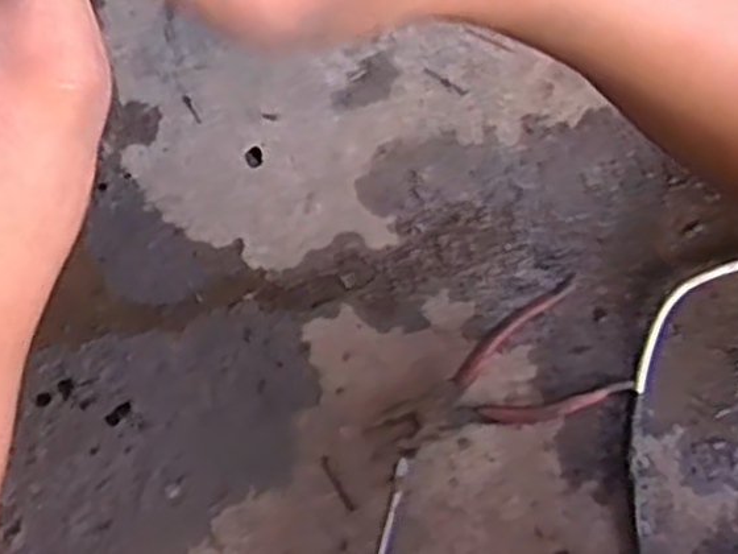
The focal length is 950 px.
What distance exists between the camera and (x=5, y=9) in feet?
0.53

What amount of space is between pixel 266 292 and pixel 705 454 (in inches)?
13.97

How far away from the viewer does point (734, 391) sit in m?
0.72

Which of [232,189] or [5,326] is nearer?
[5,326]

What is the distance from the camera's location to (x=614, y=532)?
69.6cm

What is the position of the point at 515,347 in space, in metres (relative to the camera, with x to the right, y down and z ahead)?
(0.114, 0.055, 0.735)

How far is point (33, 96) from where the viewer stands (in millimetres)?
163

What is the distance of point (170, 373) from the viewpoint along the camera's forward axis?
0.73 meters

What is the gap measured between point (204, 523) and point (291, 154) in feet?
0.96

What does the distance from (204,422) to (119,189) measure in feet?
0.64

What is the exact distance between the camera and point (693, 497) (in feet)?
2.29

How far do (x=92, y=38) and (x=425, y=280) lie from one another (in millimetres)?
588

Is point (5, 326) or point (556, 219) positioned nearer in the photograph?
point (5, 326)

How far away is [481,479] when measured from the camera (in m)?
0.71

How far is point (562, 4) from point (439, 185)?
50.9cm

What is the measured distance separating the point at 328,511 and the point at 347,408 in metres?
0.08

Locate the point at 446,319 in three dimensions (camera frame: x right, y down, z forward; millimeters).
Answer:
(60, 34, 746)

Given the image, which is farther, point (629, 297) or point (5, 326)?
point (629, 297)

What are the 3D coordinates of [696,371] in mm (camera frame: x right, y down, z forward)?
(249, 72, 723)

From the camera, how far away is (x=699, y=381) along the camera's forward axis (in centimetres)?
72.1

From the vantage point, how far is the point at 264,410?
73.9 cm
